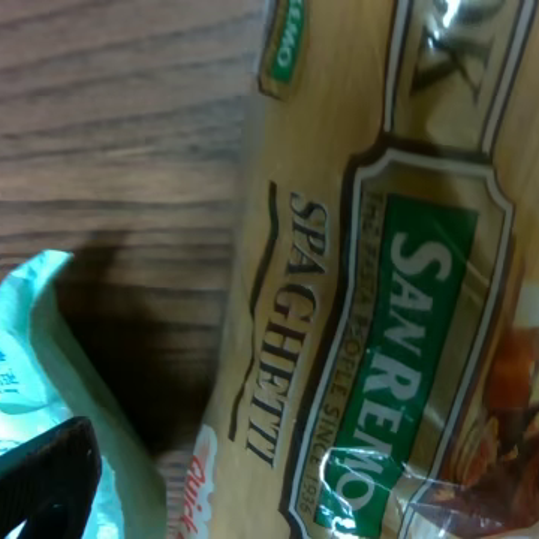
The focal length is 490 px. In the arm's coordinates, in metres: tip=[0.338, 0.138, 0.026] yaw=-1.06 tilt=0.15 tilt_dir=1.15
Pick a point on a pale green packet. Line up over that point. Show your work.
Pale green packet: at (5, 381)
Spot straight below the gripper: (331, 445)
Gap right in the picture: about -0.070 m
Gap up in the picture: about 0.007 m
Picture right, in the arm's axes = (cos(yaw), sin(yaw)) = (cos(-1.06), sin(-1.06)) = (0.489, -0.872)
Picture up, in the arm's axes = (-sin(yaw), cos(yaw)) = (0.872, 0.489)
Move = gap right * picture right + gap up * picture up = -0.070 * (0.489, -0.872) + 0.007 * (0.872, 0.489) = (-0.028, 0.064) m
Target = tip + move = (0.338, 0.138) + (-0.028, 0.064) = (0.310, 0.202) m
Length of the move = sqrt((-0.028)^2 + 0.064^2) = 0.070 m
Lined up to begin with (within 0.02 m)? 0.070 >= 0.02, so no
